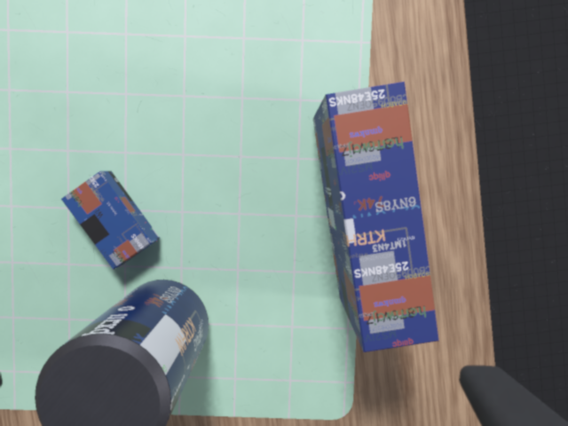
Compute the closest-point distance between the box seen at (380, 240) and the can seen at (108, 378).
9.7 cm.

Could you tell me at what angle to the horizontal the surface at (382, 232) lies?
0 degrees.

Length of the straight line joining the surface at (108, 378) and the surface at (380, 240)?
14.7 cm.

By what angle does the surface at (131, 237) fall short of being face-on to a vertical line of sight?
0 degrees.

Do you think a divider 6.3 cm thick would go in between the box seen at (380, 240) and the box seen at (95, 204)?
Yes.

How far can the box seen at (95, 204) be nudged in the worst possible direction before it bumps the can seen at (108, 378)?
2.0 cm.

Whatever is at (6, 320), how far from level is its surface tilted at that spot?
0 degrees.

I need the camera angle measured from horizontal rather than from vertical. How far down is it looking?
85 degrees.

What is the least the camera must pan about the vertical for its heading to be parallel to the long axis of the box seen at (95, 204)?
35 degrees.

